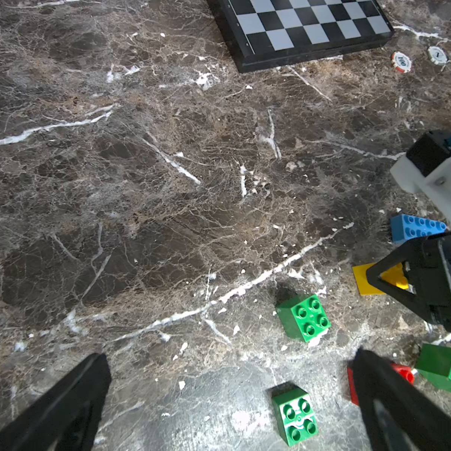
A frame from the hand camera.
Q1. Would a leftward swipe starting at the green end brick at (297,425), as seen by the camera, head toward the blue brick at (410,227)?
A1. No

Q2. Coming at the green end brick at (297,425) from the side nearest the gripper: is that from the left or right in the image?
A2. Left

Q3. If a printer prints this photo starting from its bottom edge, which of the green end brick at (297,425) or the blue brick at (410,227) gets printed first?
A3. The green end brick

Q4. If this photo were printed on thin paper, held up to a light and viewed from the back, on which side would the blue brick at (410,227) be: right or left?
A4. Left

